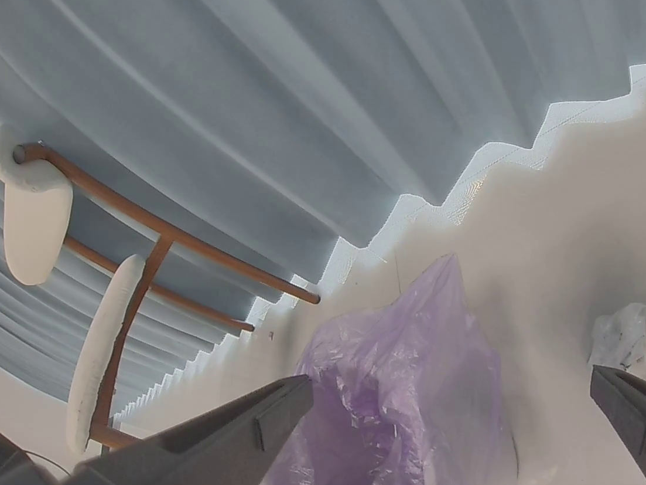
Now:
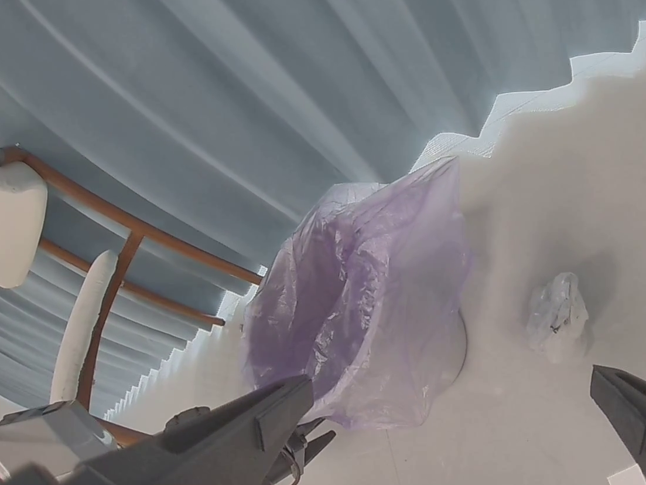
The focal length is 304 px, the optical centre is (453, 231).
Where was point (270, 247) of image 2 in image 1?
[305, 256]
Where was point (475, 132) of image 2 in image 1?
[527, 143]
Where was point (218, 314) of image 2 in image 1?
[248, 319]
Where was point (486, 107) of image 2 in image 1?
[540, 115]
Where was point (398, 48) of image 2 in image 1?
[450, 51]
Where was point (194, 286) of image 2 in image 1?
[224, 291]
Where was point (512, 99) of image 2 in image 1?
[567, 108]
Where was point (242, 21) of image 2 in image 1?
[284, 16]
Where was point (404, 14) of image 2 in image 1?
[460, 14]
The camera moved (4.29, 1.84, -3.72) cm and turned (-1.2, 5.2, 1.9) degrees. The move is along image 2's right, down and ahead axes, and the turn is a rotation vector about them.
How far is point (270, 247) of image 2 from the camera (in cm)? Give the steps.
Same point in image 1: (305, 256)
Lens distortion: too large to triangulate
Depth ≈ 73.6 cm
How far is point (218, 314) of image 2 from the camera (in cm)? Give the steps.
Same point in image 1: (248, 319)
Lens distortion: too large to triangulate
Depth ≈ 82.1 cm
